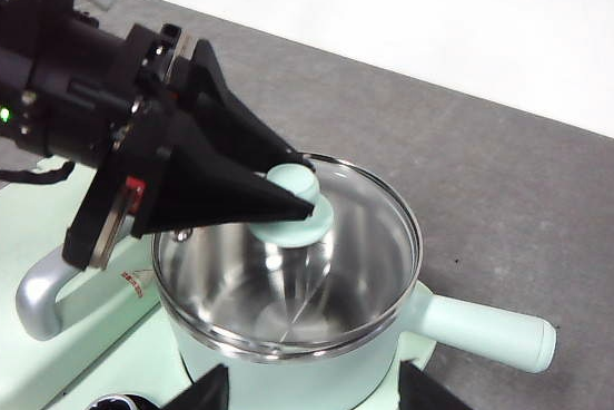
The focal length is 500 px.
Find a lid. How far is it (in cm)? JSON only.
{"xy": [226, 293], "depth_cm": 32.5}
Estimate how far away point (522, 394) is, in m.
0.393
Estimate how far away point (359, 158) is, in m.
0.597
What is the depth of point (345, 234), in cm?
33.4
